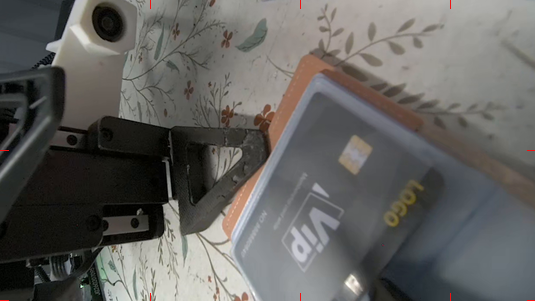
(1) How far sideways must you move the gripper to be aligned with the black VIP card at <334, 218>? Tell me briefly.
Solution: 4.1 centimetres to the right.
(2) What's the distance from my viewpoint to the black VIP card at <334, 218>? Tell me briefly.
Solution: Close to 10.8 centimetres.
